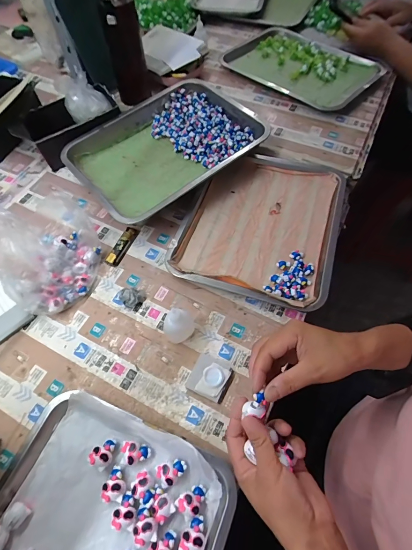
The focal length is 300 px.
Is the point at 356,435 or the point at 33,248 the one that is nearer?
the point at 356,435

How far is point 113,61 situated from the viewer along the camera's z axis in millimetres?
603

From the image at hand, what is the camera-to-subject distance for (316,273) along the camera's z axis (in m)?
0.481

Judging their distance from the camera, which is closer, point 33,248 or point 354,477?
point 354,477

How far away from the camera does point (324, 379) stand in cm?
31.2

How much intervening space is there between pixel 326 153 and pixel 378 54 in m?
0.322

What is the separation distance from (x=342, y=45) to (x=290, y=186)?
1.398 feet

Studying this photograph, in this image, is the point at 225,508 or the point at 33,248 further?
the point at 33,248

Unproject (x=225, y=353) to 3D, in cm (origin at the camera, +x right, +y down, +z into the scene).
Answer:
(2.9, 11.4, 43.9)

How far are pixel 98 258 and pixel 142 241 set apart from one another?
0.268 feet

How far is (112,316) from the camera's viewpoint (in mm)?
472

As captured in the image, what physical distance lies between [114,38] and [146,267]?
0.435m

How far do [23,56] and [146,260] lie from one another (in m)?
0.699

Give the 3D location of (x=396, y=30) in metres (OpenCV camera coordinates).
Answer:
(0.462, -0.592, 0.732)

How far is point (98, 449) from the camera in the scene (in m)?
0.363

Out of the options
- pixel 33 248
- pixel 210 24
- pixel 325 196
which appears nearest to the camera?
pixel 33 248

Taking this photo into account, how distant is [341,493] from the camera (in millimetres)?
376

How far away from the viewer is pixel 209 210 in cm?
56.2

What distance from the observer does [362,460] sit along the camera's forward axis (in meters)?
0.384

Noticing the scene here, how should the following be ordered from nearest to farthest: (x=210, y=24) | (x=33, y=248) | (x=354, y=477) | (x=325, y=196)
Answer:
1. (x=354, y=477)
2. (x=33, y=248)
3. (x=325, y=196)
4. (x=210, y=24)

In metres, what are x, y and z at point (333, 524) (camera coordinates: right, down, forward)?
(0.116, 0.229, 0.277)

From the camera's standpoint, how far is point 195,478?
35.6cm

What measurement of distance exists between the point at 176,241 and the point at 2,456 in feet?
1.226
